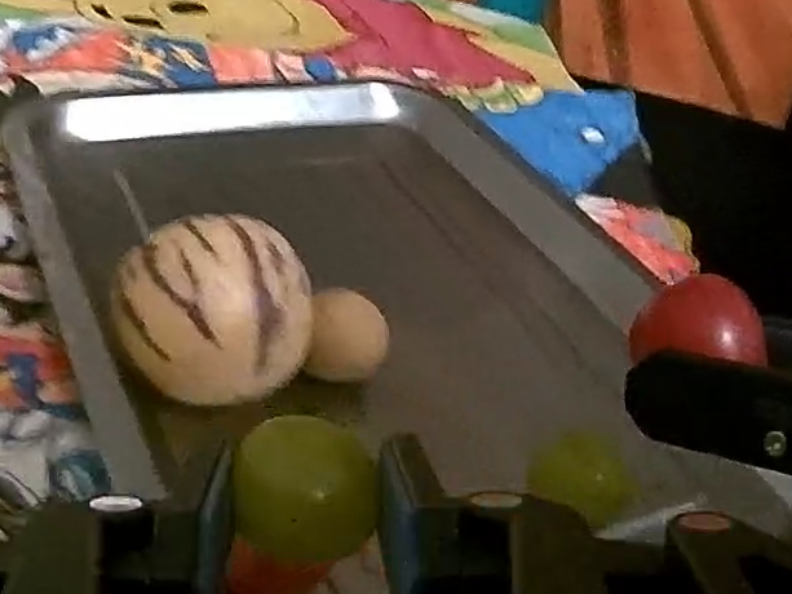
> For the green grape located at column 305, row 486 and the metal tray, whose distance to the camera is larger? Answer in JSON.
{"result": "metal tray"}
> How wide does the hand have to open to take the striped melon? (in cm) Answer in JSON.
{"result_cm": 5.1}
